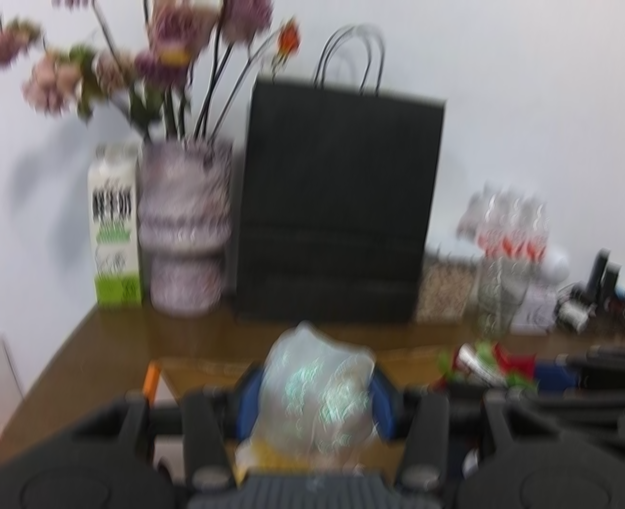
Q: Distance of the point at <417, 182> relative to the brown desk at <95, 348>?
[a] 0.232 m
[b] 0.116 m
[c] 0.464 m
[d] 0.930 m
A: c
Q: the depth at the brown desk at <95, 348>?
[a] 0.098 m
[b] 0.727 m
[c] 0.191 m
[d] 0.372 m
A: d
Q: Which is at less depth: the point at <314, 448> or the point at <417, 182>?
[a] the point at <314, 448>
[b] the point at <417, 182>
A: a
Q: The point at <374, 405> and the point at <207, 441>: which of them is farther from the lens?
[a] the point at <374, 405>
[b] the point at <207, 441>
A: a
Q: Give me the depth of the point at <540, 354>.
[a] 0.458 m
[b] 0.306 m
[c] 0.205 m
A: a
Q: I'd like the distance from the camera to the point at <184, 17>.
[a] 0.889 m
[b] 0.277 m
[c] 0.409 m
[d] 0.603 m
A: b
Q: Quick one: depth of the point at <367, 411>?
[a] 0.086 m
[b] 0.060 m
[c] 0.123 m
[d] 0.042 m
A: c
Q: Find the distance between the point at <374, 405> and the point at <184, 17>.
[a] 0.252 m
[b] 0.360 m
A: b
